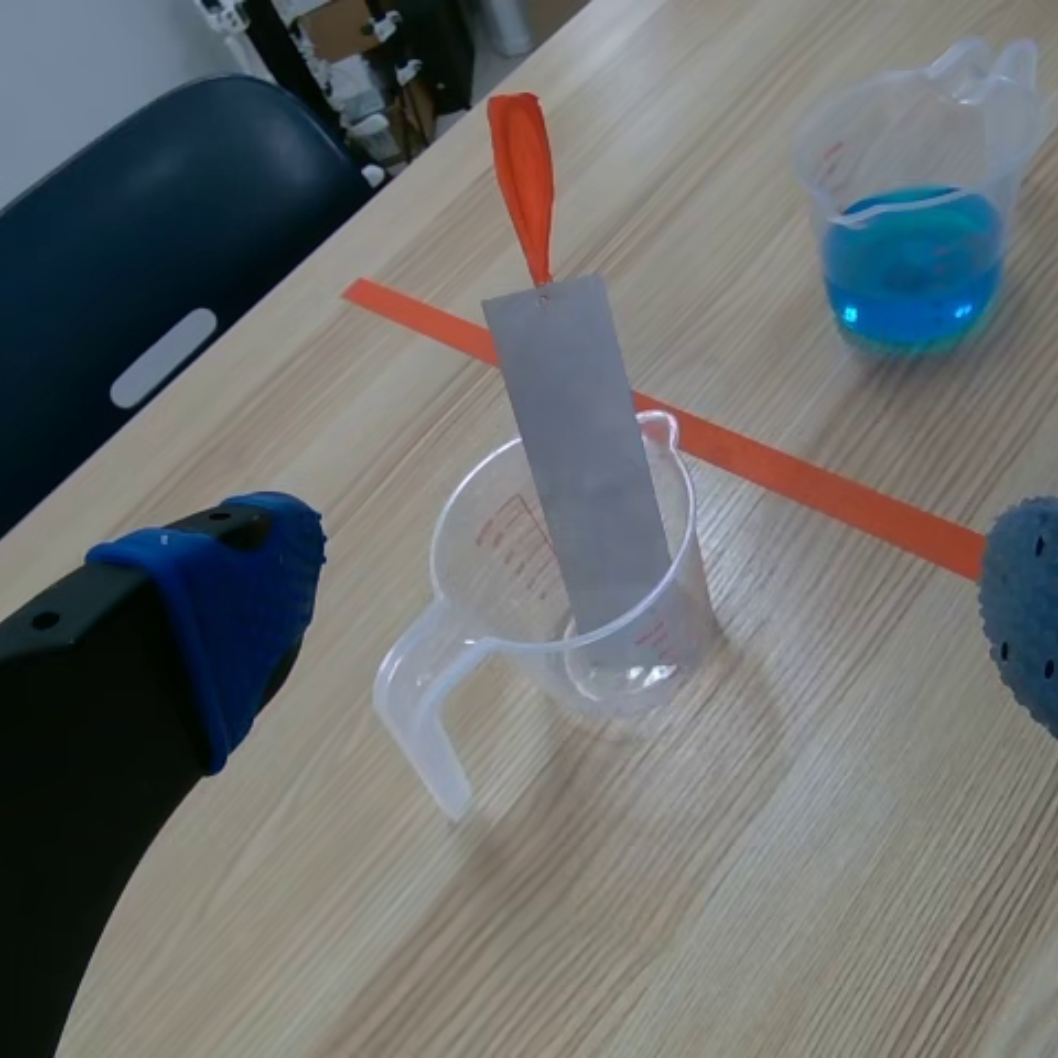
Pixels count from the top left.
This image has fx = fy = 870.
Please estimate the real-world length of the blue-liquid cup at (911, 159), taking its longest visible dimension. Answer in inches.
It's 4.7 in long.
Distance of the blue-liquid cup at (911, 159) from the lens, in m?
Roughly 0.395 m.
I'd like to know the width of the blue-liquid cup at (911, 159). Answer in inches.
I'd estimate 3.2 in.
